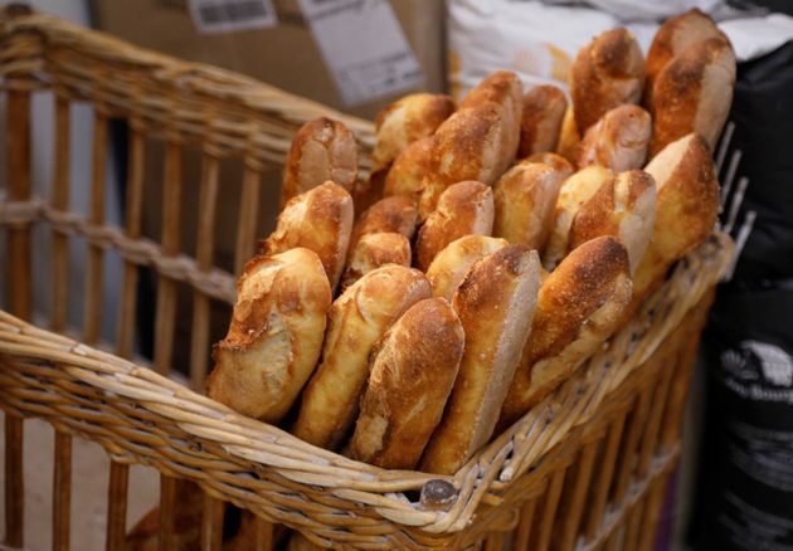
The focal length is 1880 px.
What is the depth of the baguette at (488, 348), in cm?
135.0
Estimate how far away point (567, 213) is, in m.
1.519
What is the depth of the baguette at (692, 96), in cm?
157.9
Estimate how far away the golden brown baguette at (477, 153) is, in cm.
151.7
